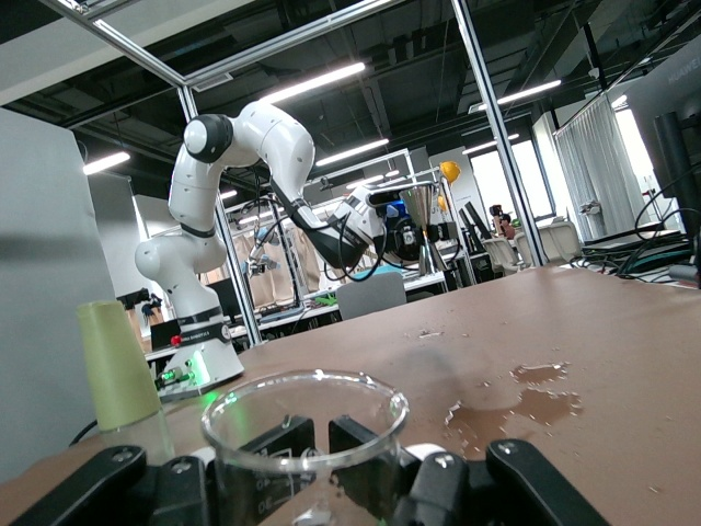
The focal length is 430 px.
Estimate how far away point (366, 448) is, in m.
0.103
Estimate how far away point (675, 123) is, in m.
0.906
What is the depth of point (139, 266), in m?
0.983
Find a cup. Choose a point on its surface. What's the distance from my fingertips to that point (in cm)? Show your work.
Where the fingertips would meet: at (325, 419), depth ≈ 16.4 cm
Cup: at (305, 441), depth ≈ 13.4 cm
Forward = object depth − fingertip depth = 13.4 − 16.4 = -3.0 cm
Right of the fingertips ≈ -0.4 cm
Down from the fingertips ≈ -0.4 cm
Total distance = √(forward² + right² + down²) = √((-3.0)² + (-0.4)² + (-0.4)²) = 3.1 cm
